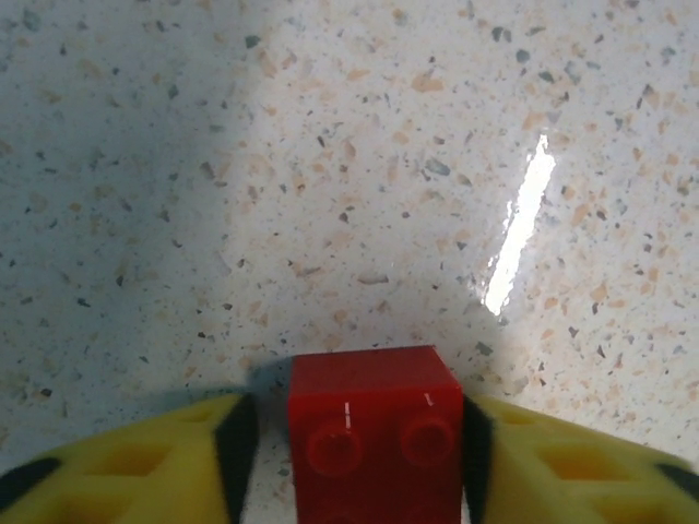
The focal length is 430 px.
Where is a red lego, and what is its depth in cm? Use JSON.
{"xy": [375, 415], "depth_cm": 7.7}
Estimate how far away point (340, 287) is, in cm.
9.0
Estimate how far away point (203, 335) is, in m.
0.09
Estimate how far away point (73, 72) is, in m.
0.08
